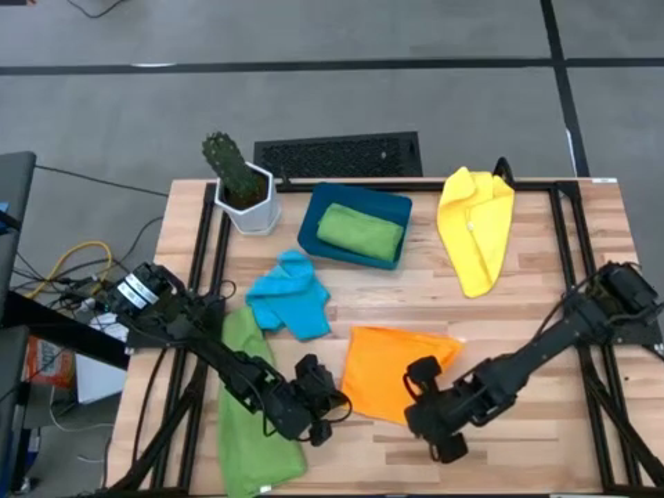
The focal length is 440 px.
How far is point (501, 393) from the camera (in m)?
0.681
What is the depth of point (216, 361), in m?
0.732
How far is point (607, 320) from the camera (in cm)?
62.9
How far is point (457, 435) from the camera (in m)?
0.811
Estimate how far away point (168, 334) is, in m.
0.664
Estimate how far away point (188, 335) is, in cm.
67.3
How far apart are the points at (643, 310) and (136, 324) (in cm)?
75.0
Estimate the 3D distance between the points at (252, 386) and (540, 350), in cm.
50.3
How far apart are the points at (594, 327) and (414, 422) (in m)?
0.339
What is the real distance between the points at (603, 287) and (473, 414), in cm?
28.5
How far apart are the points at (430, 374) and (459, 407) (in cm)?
14.8
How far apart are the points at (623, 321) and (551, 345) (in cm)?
10.9
